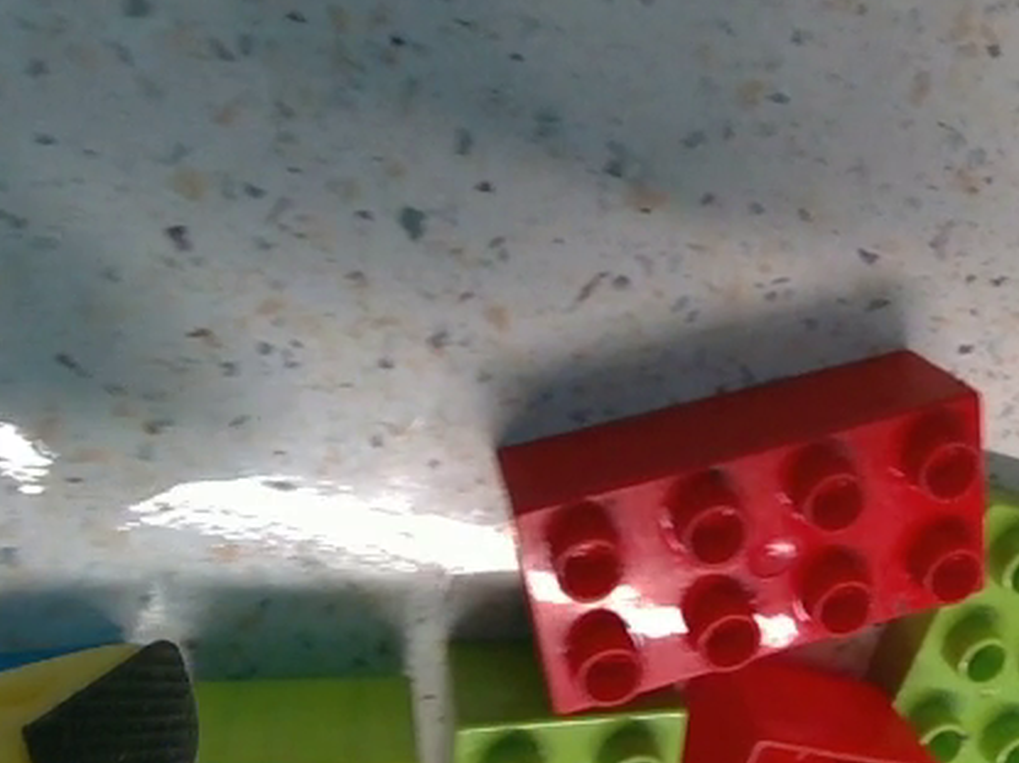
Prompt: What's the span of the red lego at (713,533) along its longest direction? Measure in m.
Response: Approximately 0.061 m.

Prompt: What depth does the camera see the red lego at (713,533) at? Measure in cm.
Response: Approximately 12.2 cm.

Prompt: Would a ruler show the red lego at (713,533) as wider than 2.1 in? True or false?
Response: False.

